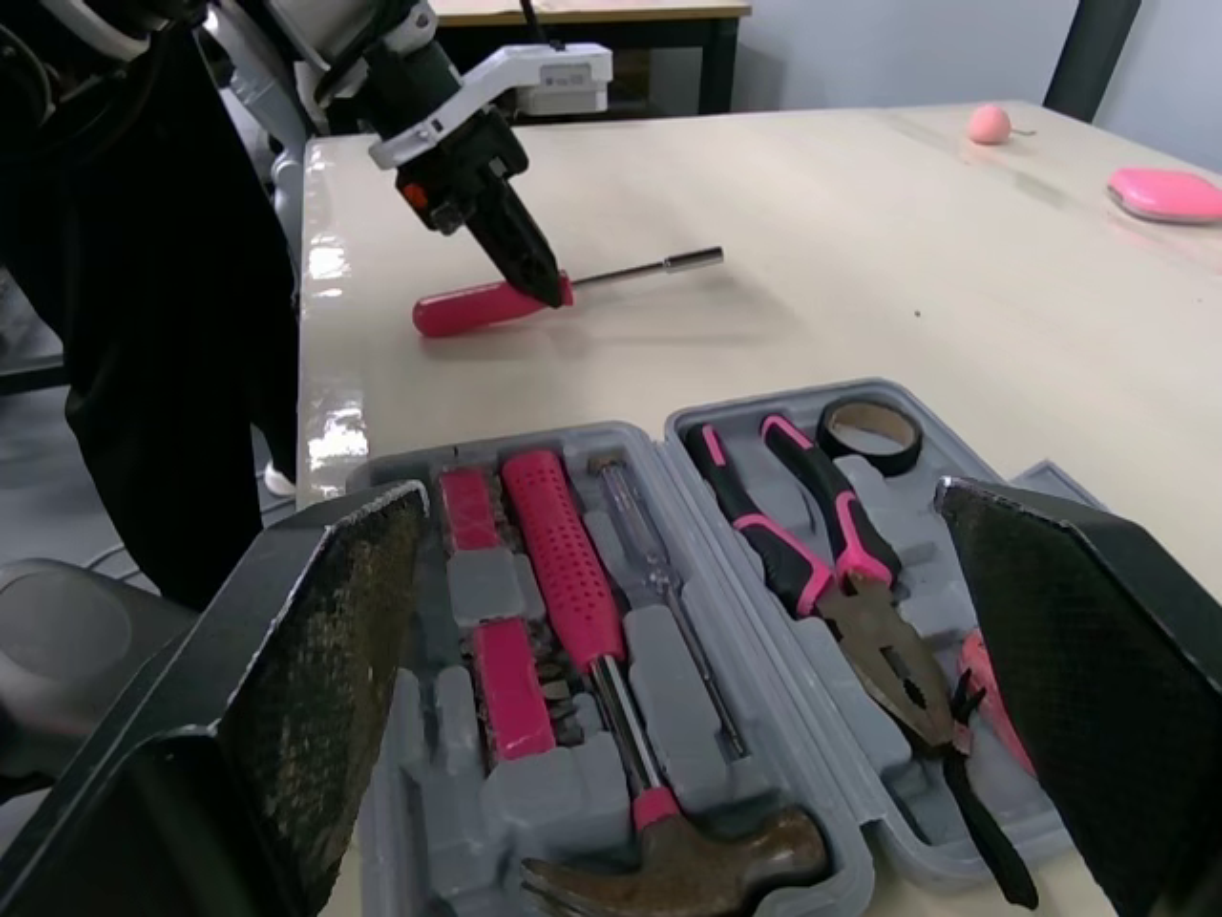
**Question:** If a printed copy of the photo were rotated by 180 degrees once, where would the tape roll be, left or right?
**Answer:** Left.

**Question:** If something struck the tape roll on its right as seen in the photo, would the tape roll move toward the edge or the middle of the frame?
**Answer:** The middle.

